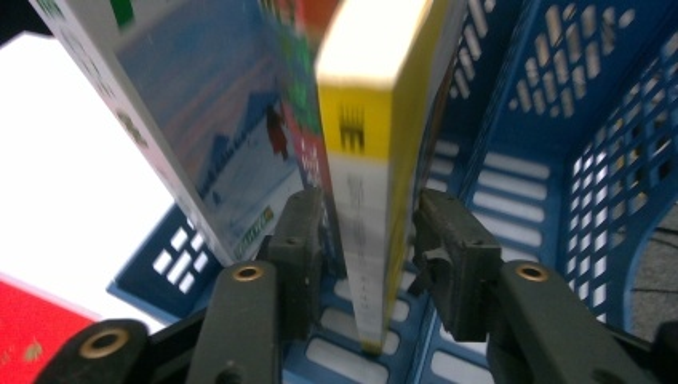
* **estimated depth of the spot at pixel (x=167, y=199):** 0.33 meters
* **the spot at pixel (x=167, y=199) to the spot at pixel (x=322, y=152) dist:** 0.24 meters
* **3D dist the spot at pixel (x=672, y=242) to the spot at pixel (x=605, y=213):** 1.01 meters
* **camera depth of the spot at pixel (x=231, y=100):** 0.20 meters
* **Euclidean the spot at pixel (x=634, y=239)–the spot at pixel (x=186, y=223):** 0.26 meters
